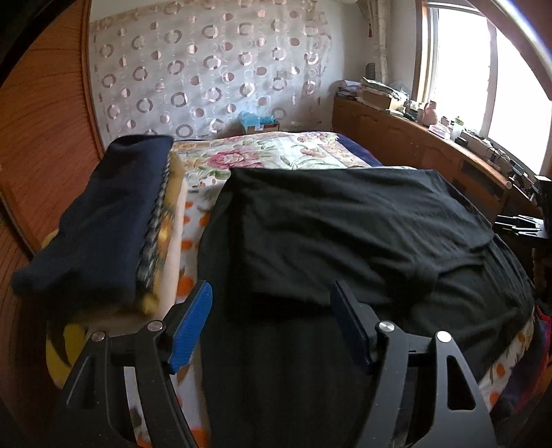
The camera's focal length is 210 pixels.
[INFO] nearer the camera, the spot at pixel (x=429, y=139) or the spot at pixel (x=115, y=178): spot at pixel (x=115, y=178)
[INFO] folded black cotton garment visible: Y
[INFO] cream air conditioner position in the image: can't see any cream air conditioner
[INFO] est. distance the spot at pixel (x=415, y=276) to the spot at pixel (x=151, y=308) (centimeters): 24.5
